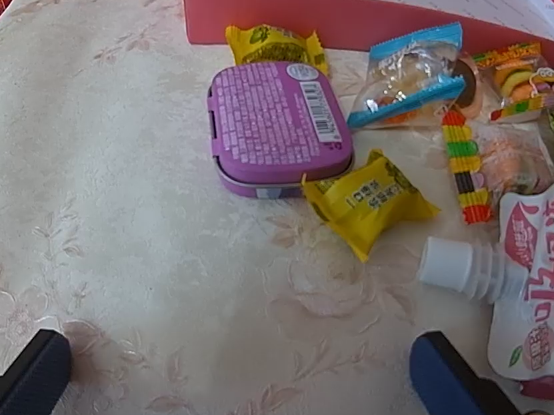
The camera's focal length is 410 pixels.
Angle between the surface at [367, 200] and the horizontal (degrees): 14
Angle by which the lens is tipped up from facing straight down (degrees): 33
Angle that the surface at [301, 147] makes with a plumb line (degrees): 87
